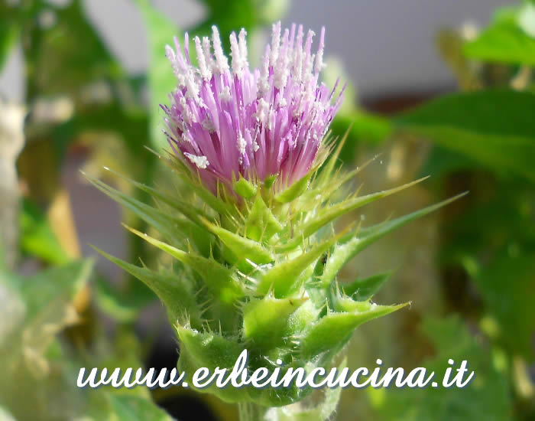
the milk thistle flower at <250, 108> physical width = 2.3 cm
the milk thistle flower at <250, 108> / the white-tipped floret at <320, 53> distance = 1.2 cm
